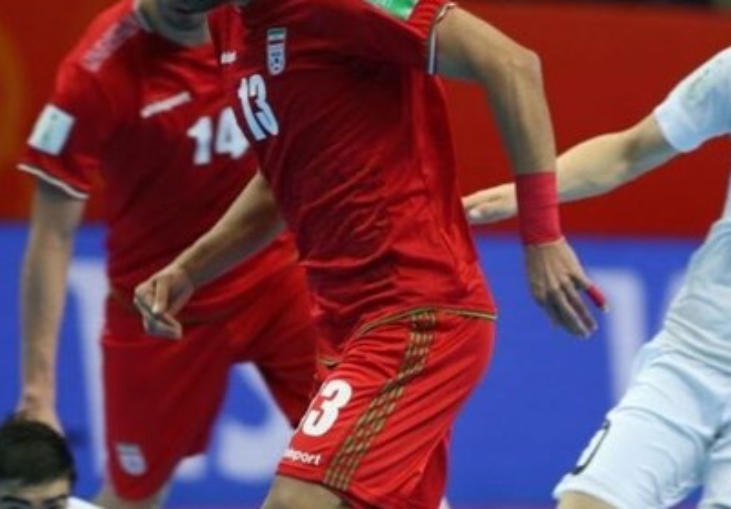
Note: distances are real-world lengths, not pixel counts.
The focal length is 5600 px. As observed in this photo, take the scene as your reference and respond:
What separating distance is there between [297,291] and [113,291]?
687mm

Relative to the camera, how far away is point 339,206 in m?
13.8

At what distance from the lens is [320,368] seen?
46.4ft

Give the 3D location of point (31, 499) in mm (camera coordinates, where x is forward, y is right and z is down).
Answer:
(14475, -861, 631)

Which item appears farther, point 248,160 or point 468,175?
point 468,175

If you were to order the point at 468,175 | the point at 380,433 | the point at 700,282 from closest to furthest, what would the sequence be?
the point at 380,433
the point at 700,282
the point at 468,175

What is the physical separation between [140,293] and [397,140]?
1458mm

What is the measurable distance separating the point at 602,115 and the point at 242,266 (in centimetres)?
1410

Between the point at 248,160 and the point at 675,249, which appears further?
the point at 675,249

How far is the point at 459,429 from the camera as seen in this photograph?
29496 mm

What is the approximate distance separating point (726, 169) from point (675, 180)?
30 centimetres

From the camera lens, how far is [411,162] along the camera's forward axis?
45.2 feet

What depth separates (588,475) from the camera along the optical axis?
1534 centimetres

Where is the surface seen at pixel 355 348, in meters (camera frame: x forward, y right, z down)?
(13.74, -0.02, 0.23)

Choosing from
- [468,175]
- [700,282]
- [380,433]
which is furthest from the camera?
[468,175]

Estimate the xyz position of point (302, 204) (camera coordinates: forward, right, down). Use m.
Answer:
(13.94, -0.16, -0.12)

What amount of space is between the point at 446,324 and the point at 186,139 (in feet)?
12.4

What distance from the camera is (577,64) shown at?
31467 mm

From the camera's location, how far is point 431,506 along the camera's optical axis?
14070mm

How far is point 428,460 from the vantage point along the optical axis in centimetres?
1394

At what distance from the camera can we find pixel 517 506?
99.3 feet

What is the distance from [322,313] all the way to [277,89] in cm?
69

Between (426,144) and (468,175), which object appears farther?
(468,175)
